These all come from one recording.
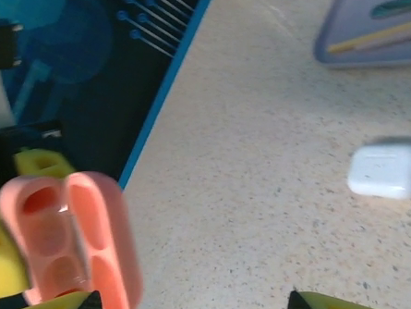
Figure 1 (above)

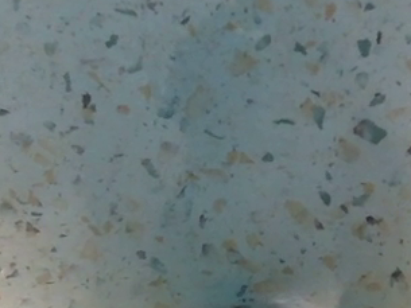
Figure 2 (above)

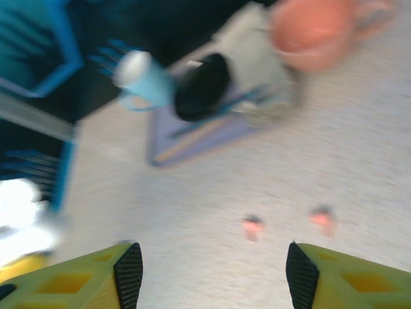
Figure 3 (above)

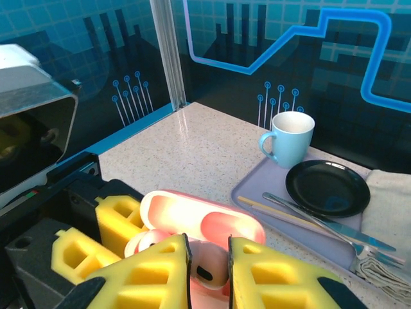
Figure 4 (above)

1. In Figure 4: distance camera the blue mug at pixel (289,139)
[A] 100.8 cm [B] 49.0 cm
B
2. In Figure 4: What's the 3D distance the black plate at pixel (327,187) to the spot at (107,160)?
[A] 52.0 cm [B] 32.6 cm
A
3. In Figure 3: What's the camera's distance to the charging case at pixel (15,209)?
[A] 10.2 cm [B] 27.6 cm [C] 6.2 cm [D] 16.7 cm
D
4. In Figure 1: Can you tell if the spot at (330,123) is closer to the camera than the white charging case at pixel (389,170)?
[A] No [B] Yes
A
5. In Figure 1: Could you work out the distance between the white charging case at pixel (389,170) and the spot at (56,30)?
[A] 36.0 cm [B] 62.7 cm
B
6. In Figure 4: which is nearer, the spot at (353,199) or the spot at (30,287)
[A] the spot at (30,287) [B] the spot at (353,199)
A
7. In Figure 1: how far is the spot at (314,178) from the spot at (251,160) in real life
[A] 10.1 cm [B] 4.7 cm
A
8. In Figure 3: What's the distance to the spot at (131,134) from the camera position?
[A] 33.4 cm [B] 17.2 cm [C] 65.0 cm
C
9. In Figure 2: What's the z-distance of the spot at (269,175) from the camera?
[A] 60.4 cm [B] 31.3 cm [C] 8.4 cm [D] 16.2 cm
C
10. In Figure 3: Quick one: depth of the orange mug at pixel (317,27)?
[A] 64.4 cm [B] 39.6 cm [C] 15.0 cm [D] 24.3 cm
B
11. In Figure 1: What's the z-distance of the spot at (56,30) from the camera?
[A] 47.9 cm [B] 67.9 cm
B
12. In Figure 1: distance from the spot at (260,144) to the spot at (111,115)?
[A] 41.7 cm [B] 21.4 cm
A
